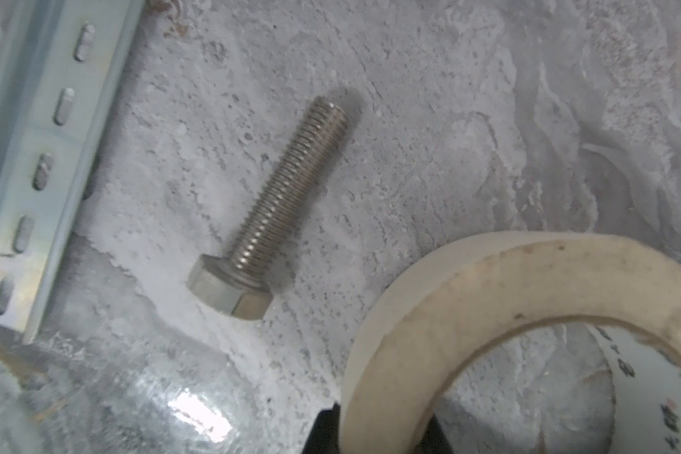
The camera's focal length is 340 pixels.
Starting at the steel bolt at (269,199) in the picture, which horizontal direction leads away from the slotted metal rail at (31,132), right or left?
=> right
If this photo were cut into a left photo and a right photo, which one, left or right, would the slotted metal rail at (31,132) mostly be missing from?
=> right
